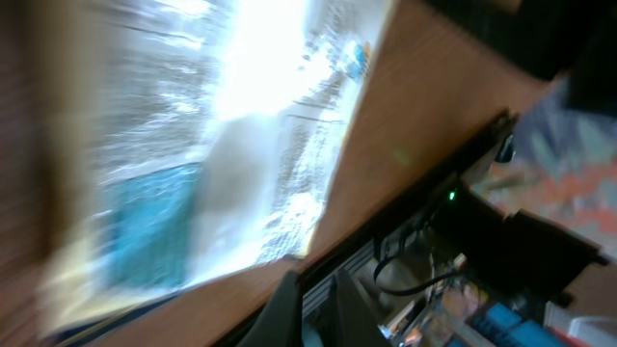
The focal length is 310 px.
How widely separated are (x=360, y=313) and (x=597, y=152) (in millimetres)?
1001

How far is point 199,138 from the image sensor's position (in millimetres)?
146

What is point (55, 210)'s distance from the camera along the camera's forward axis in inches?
4.95

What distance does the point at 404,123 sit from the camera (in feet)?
0.842

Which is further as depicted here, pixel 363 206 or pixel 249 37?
pixel 363 206

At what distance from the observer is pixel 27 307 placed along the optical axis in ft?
0.481

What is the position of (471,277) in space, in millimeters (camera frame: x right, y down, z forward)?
(158, 101, 304)

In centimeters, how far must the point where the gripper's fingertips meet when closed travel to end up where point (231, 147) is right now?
9.1

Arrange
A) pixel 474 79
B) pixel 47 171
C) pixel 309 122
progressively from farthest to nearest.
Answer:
pixel 474 79, pixel 309 122, pixel 47 171

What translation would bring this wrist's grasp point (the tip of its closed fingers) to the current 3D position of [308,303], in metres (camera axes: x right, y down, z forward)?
(0.000, 0.101, 0.231)

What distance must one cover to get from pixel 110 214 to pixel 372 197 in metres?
0.227

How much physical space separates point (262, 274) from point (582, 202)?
3.324ft

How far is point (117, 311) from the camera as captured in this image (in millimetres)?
186

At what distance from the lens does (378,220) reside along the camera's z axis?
13.34 inches

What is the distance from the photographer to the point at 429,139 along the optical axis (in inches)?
12.06

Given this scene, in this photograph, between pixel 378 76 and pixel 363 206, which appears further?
pixel 363 206

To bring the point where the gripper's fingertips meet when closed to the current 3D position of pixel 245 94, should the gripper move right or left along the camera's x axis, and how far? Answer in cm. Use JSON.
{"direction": "left", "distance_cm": 2.9}

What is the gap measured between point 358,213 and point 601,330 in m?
0.201

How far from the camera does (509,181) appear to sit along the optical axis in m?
1.007

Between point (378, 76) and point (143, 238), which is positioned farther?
point (378, 76)

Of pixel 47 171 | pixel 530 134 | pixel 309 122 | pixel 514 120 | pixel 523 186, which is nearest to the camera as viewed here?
pixel 47 171

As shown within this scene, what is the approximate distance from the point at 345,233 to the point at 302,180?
0.417 ft

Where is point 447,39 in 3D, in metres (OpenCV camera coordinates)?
(0.098, -0.096, 0.220)

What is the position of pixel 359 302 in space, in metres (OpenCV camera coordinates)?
(0.011, 0.030, 0.072)

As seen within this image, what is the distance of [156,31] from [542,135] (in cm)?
101.4

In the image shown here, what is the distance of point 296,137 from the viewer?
0.188 metres

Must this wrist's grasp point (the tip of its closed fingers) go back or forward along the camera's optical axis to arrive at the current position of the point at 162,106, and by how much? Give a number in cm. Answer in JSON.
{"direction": "forward", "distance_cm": 3.1}
